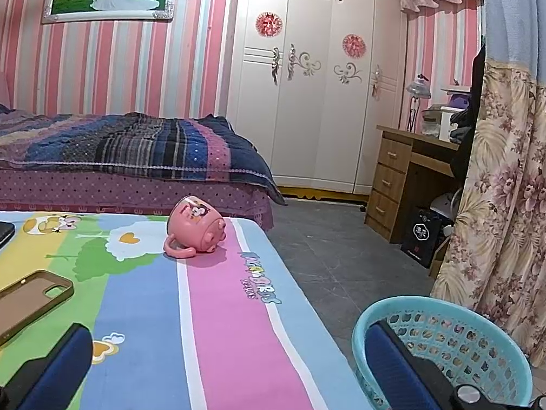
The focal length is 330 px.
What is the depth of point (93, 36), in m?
2.631
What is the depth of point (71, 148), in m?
1.212
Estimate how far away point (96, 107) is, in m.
2.897
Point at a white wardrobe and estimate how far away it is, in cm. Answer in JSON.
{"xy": [320, 33], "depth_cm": 232.4}
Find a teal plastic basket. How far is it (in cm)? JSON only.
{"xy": [470, 350], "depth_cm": 36.4}
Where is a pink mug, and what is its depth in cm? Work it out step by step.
Location: (197, 226)
Edges: (167, 224), (224, 233)
Span in the image = √((224 − 167)² + (233 − 224)²) = 58 px
Physical span ≈ 8.9 cm
Depth = focal length × physical span ÷ span in the image = 330 × 8.9 ÷ 58 = 50.6 cm
